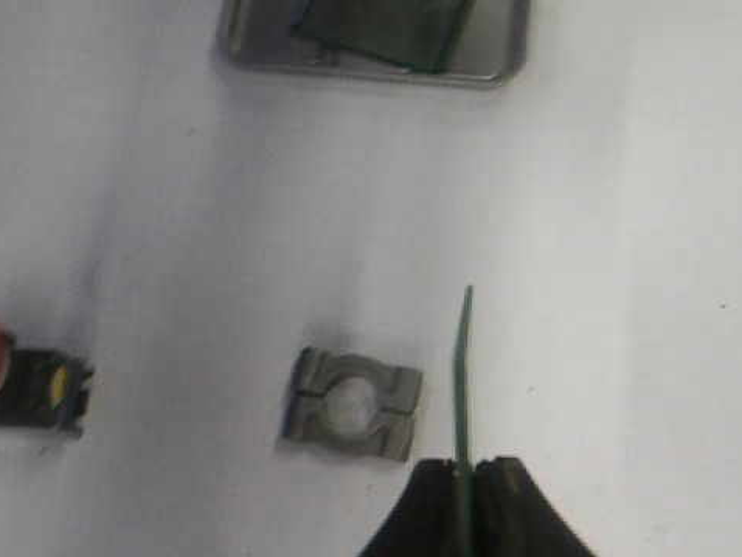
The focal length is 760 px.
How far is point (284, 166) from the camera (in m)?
0.35
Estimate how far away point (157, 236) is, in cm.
34.3
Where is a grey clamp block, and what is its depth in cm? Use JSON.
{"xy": [351, 402], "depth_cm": 32.0}
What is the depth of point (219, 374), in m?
0.33
